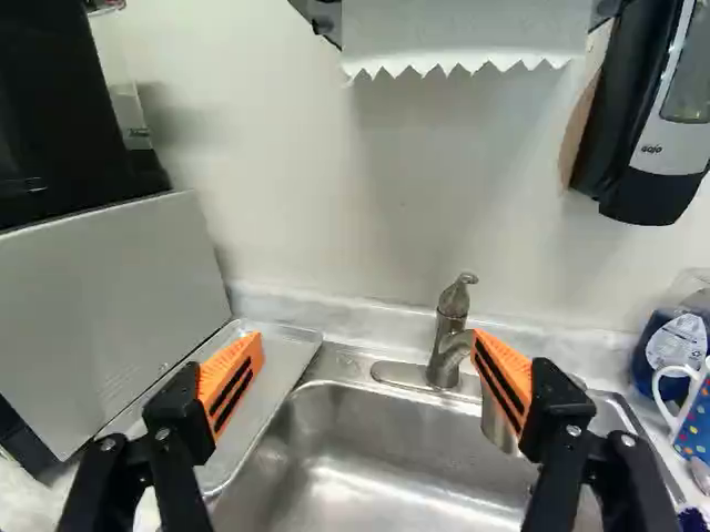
Seen from the camera, pixel [397, 500] lies at a depth of 46 cm.
Of the two, pixel [408, 408] and pixel [346, 245], the one nearest the camera is pixel [408, 408].
As the crow flies, pixel [195, 273] to pixel [408, 408] is 45 cm.
Pixel [145, 357] appears at a camera distance of 42 cm.
Pixel [213, 347] is at a depth of 54 cm.
Relative to the camera, pixel [449, 270] sits at a depth of 49 cm.
Pixel [213, 347] and pixel [346, 245] are 34 cm apart.
